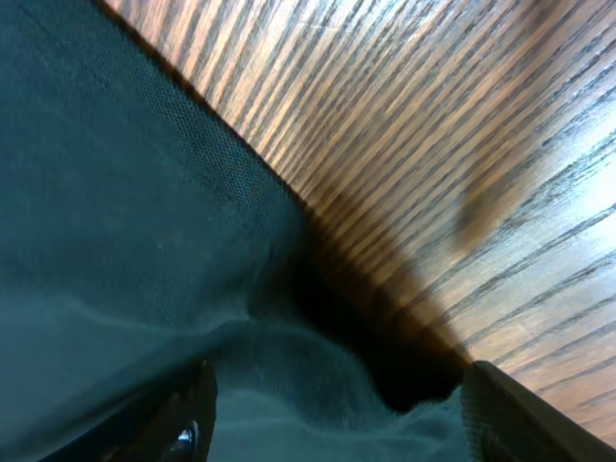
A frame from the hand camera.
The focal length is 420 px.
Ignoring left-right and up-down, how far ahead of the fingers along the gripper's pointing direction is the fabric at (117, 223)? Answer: 0.051 m
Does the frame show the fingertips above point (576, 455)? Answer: yes
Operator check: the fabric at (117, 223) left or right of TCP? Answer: left
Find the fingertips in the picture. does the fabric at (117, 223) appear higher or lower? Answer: higher
